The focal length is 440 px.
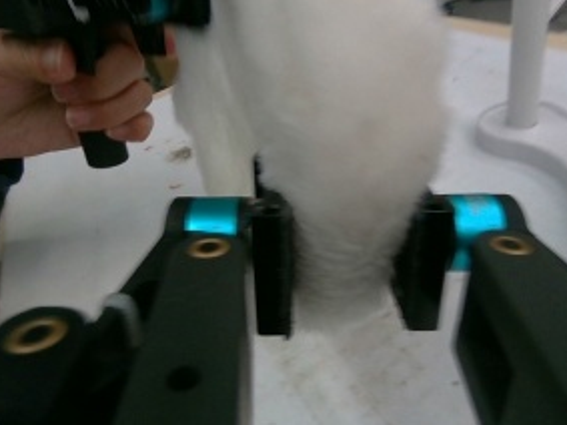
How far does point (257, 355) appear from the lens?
0.719ft

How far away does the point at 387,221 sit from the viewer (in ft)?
0.306

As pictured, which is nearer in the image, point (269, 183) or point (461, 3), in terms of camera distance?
point (269, 183)

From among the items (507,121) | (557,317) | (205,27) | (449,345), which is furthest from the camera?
(507,121)

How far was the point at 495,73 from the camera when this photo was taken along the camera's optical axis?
0.385 metres

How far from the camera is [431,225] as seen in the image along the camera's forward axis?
0.291 ft

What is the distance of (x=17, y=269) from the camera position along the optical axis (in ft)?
1.101

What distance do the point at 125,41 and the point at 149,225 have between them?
0.494 feet

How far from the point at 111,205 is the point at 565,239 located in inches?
13.08

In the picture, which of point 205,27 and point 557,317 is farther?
point 205,27

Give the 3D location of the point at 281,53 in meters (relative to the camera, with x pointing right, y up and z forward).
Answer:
(0.000, 0.033, 0.089)

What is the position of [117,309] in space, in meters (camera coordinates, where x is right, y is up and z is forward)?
(-0.026, -0.015, 0.069)

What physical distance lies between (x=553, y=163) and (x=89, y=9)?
26.1cm

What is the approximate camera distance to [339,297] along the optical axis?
102mm

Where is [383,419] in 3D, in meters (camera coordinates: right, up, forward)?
(0.041, -0.085, 0.178)

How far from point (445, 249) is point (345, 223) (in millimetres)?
21

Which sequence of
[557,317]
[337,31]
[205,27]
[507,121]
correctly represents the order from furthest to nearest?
1. [507,121]
2. [205,27]
3. [337,31]
4. [557,317]

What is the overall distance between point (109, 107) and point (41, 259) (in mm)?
170

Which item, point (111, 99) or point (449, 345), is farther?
point (111, 99)

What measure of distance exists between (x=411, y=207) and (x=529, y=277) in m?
0.031

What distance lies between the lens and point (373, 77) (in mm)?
89

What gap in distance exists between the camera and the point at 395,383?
189 mm

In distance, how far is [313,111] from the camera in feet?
0.290
